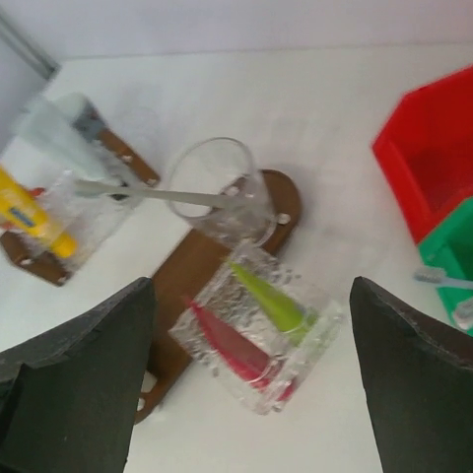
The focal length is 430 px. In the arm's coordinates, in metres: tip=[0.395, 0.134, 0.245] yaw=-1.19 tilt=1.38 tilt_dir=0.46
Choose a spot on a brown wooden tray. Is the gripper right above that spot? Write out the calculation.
Brown wooden tray: pixel (185, 271)
Going straight down, the gripper lands at: (368, 382)
Offset right in the picture: about -0.170 m
Offset up in the picture: about 0.117 m
Picture right, in the arm's axes = (cos(yaw), sin(yaw)) = (cos(-1.19), sin(-1.19)) = (0.372, -0.928)
Picture up, in the arm's axes = (-sin(yaw), cos(yaw)) = (0.928, 0.372)
Move = offset right * picture right + offset up * picture up = -0.170 * (0.372, -0.928) + 0.117 * (0.928, 0.372) = (0.045, 0.201) m
New position = tip + move = (0.395, 0.134) + (0.045, 0.201) = (0.440, 0.335) m
Distance to move = sqrt(0.045^2 + 0.201^2) = 0.206 m
Lined up (within 0.02 m)? 0.206 >= 0.02, so no
